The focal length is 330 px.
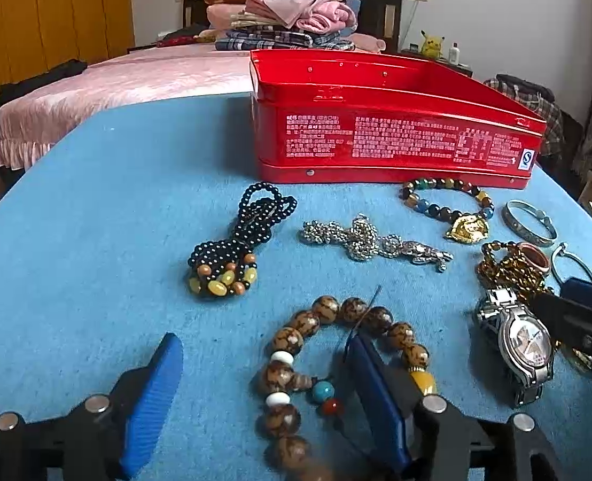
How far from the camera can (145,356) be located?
0.364 ft

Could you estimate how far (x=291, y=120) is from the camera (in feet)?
0.618

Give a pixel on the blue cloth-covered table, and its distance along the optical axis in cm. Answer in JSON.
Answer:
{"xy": [51, 231], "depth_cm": 17.0}

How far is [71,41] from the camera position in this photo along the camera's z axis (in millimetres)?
2174

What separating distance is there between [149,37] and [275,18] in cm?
246.4

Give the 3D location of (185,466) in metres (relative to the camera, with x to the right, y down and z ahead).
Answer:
(-0.033, 0.070, 0.080)

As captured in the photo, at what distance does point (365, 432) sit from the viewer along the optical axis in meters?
0.093

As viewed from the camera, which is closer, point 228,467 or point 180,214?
point 228,467

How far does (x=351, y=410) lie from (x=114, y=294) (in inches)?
4.48

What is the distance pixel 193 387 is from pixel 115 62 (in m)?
1.927

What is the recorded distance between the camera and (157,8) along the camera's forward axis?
99.46 inches

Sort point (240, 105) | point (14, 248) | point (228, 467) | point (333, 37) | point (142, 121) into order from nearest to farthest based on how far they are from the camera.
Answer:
point (228, 467), point (14, 248), point (142, 121), point (240, 105), point (333, 37)

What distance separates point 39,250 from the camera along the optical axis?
155 mm

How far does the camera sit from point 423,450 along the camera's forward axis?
6.1 cm

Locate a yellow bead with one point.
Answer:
(422, 382)

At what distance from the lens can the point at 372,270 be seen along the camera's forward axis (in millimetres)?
156

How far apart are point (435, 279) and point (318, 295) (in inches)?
2.40

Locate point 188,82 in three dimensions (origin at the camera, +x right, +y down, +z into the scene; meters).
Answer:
(-0.252, -0.390, 0.706)

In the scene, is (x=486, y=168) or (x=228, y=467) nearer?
(x=228, y=467)
